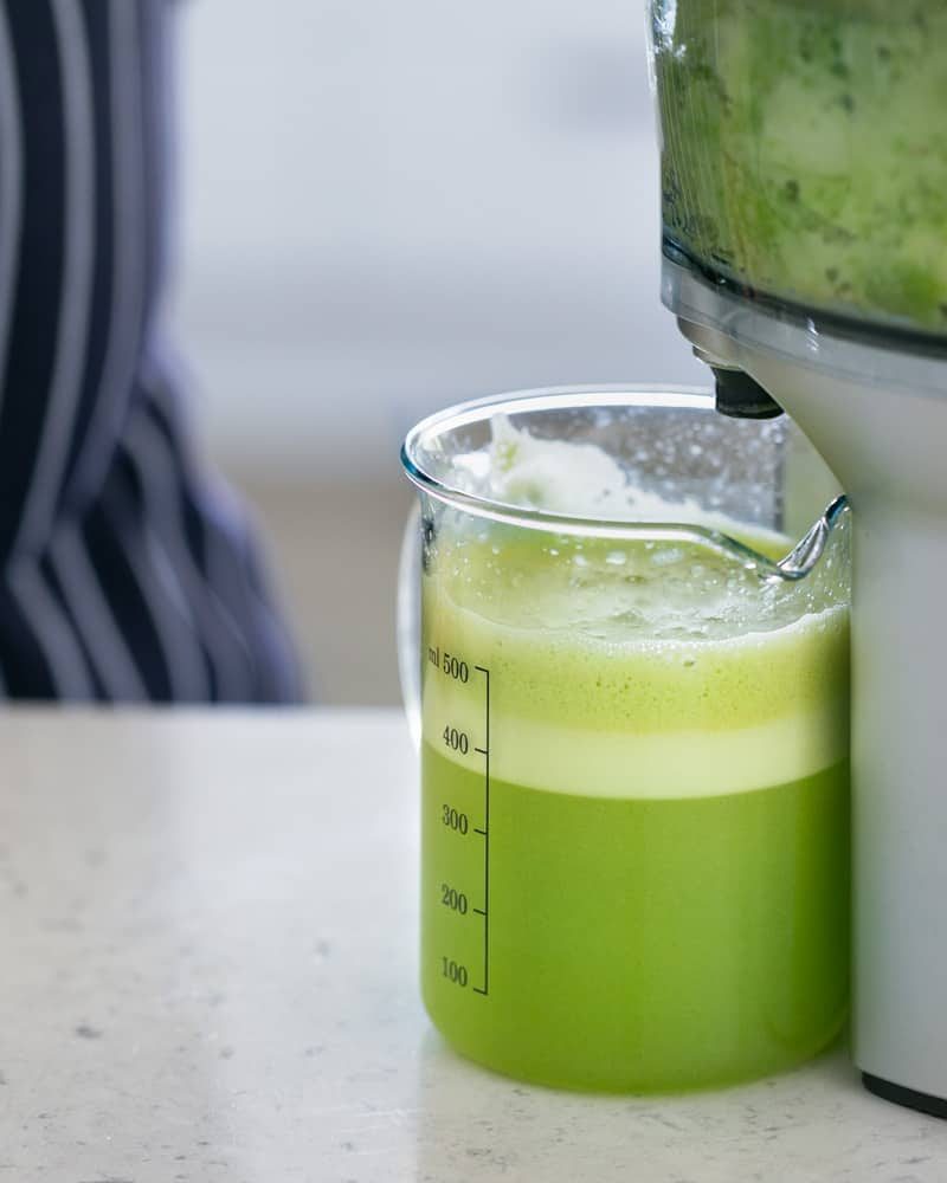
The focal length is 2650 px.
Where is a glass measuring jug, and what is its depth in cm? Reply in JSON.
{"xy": [626, 738], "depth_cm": 54.2}
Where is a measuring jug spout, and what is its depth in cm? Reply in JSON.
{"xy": [813, 542], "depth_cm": 55.1}
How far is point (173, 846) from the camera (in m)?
0.70
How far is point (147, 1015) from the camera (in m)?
0.60
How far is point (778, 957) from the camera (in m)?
0.56
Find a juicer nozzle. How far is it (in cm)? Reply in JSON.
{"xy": [728, 374], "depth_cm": 55.6}
